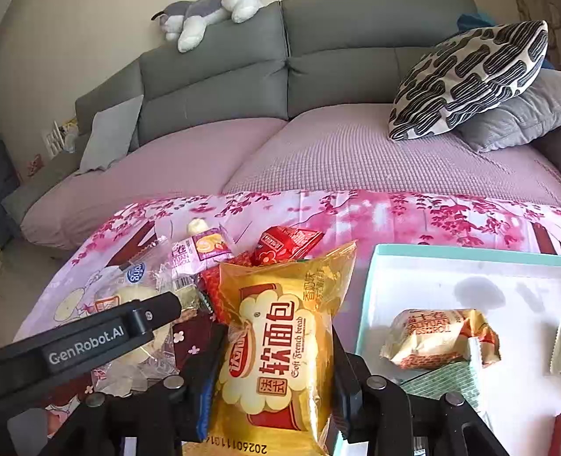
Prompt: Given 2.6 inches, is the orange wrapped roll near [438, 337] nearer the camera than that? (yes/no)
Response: no

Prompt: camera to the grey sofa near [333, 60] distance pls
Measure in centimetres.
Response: 80.1 centimetres, roughly.

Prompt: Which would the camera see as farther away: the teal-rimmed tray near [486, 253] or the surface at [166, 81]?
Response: The surface at [166, 81] lies farther out.

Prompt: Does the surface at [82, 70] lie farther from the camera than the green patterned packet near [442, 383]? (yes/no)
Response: yes

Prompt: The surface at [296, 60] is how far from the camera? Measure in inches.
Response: Roughly 34.2 inches.

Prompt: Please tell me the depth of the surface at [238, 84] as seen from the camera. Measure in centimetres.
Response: 93.4 centimetres, roughly.

